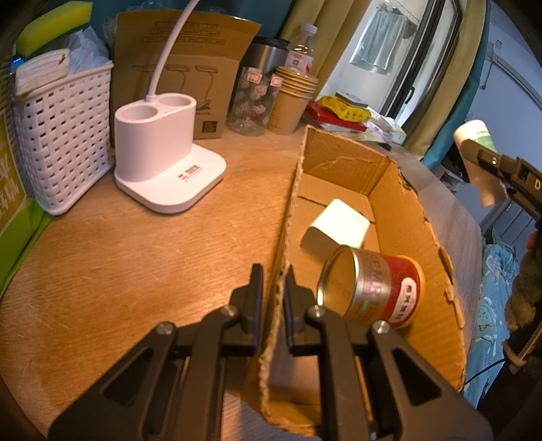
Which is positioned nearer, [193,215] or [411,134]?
[193,215]

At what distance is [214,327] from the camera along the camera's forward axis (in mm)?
67

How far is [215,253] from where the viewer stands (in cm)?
15.6

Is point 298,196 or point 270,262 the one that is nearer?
point 270,262

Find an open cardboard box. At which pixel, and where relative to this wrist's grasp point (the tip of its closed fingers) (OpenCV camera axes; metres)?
[402, 217], offset (0.136, -0.037, 0.049)

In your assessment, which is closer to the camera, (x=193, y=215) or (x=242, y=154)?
(x=193, y=215)

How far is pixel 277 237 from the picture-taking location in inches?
7.27

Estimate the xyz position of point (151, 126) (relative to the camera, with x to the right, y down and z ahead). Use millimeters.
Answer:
(-95, -76, 136)

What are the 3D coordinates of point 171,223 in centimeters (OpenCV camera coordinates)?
(-8.2, 0.3, 16.0)

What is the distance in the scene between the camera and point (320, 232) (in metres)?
0.16

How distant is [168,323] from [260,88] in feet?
0.96

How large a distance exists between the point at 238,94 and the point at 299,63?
16.2 cm

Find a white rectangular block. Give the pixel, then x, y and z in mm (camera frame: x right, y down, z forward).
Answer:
[337, 226], at (56, 6, 166)

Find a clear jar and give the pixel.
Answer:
[250, 101]

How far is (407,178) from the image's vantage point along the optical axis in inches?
16.19

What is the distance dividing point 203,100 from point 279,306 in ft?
0.83

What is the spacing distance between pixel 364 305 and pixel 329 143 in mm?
197

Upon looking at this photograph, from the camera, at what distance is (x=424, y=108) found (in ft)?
2.70

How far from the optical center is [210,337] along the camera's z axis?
2.44 inches

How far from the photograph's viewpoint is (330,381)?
1.78 inches
